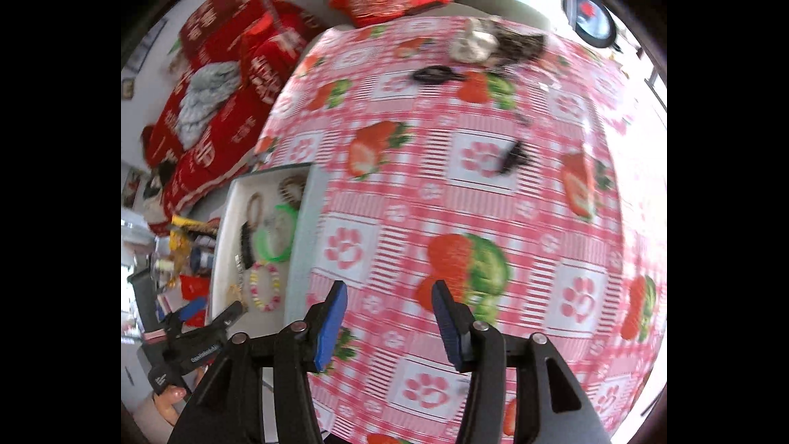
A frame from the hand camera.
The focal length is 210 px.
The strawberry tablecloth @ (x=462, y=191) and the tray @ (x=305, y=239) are 17.1 centimetres apart.
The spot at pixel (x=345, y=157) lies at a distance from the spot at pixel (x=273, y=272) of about 17.4 centimetres.
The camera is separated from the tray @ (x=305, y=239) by 21.7 centimetres.
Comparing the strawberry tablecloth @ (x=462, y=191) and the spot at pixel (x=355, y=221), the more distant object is the spot at pixel (x=355, y=221).
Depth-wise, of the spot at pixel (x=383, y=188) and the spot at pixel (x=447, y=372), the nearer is the spot at pixel (x=447, y=372).
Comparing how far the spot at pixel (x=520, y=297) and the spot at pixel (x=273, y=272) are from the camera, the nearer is the spot at pixel (x=520, y=297).
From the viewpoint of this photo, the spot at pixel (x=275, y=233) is 25.4 centimetres away.
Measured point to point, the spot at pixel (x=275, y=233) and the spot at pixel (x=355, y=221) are 12.0 centimetres apart.
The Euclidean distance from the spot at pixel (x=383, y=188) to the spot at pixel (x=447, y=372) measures 19.8 centimetres.
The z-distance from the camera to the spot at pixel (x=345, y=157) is 24.8 centimetres.
